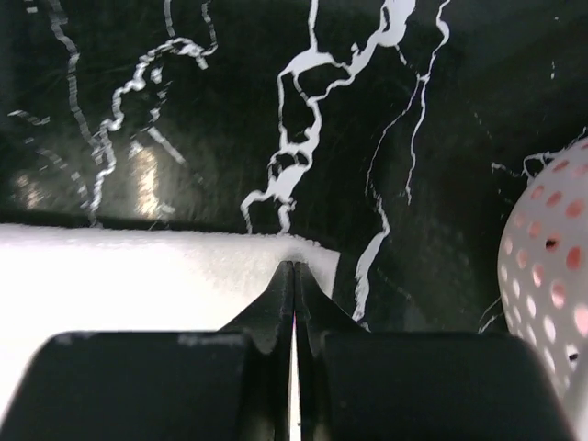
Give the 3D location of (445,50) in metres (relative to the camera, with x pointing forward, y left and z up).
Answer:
(0.131, -0.054, 0.064)

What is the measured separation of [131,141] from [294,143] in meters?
0.063

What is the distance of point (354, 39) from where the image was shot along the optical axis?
129mm

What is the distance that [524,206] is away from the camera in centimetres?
13.4

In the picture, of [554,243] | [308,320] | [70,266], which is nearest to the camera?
[308,320]

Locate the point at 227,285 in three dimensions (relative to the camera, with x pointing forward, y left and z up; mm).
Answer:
(156, 30, -26)

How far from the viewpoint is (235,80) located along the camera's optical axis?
0.133 meters

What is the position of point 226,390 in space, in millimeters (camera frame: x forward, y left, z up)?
(32, 6, -15)

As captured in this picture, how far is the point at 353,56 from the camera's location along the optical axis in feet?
0.429

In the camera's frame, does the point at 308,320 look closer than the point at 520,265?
Yes

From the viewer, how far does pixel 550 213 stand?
0.380 feet

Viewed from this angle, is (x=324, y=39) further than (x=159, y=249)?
No

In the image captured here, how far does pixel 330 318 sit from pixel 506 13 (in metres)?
0.125

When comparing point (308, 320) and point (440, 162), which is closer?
point (308, 320)

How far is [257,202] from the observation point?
148mm

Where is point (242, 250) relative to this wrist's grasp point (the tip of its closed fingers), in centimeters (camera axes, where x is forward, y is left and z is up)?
(0.4, 2.2, 0.8)

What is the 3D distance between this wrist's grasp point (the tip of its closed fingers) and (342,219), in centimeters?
3.0

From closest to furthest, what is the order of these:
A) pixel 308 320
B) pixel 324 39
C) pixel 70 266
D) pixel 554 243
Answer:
pixel 308 320 < pixel 554 243 < pixel 324 39 < pixel 70 266

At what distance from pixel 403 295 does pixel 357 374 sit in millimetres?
141

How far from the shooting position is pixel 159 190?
14.6 cm

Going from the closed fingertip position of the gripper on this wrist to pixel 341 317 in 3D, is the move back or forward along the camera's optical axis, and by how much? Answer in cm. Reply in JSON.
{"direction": "back", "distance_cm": 6.0}

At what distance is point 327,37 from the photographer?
129mm

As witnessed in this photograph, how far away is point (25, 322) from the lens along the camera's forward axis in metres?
0.154

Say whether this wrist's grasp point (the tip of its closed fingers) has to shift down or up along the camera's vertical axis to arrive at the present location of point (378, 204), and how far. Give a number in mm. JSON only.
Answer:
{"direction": "up", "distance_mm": 28}

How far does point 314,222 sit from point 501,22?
0.330ft

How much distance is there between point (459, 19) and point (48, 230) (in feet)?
0.595

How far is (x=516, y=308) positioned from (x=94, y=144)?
6.70 inches
